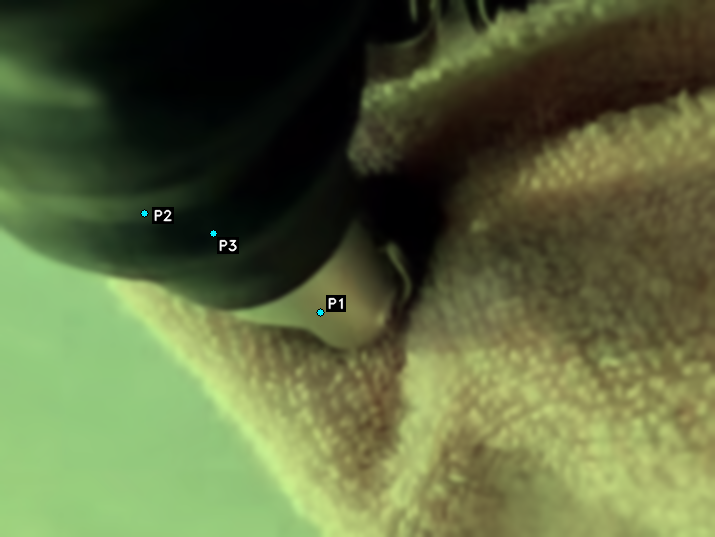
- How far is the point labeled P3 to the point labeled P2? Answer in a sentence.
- The distance of the point labeled P3 from the point labeled P2 is about 7 mm.
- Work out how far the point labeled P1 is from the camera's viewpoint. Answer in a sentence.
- In this image, the depth of the point labeled P1 is roughly 81 mm.
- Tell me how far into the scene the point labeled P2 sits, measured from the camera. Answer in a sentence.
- Relative to the camera, the point labeled P2 sits at a depth of 78 mm.
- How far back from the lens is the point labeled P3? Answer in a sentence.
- The point labeled P3 has a depth from the camera of 80 mm.
